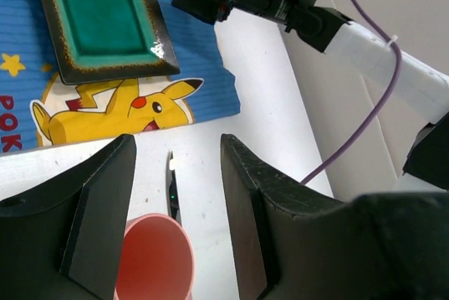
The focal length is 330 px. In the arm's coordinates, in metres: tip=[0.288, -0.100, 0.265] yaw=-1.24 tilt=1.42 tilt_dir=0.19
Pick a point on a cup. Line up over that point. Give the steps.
Cup: pixel (155, 271)
Spot straight below the gripper: (7, 210)
Gap right in the picture ≈ 0.126 m
Gap up in the picture ≈ -0.053 m
Picture right, in the arm's axes = (cos(yaw), sin(yaw)) = (cos(-1.24), sin(-1.24)) = (0.325, -0.946)
Picture up, in the arm's axes = (-sin(yaw), cos(yaw)) = (0.946, 0.325)
Move = gap right * picture right + gap up * picture up = 0.126 * (0.325, -0.946) + (-0.053) * (0.946, 0.325) = (-0.009, -0.136) m
Target = tip + move = (0.288, -0.100) + (-0.009, -0.136) = (0.279, -0.236) m
Distance to move = sqrt((-0.009)^2 + (-0.136)^2) = 0.136 m
Lined up before moving (within 0.02 m)? 0.136 >= 0.02, so no
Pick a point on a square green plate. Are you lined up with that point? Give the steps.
Square green plate: pixel (105, 23)
Spot straight below the gripper: (7, 210)
Gap right in the picture ≈ 0.067 m
Gap up in the picture ≈ 0.267 m
Picture right, in the arm's axes = (cos(yaw), sin(yaw)) = (cos(-1.24), sin(-1.24)) = (0.325, -0.946)
Picture up, in the arm's axes = (-sin(yaw), cos(yaw)) = (0.946, 0.325)
Move = gap right * picture right + gap up * picture up = 0.067 * (0.325, -0.946) + 0.267 * (0.946, 0.325) = (0.274, 0.023) m
Target = tip + move = (0.288, -0.100) + (0.274, 0.023) = (0.562, -0.077) m
Distance to move = sqrt(0.274^2 + 0.023^2) = 0.275 m
Lined up (within 0.02 m)? 0.275 >= 0.02, so no
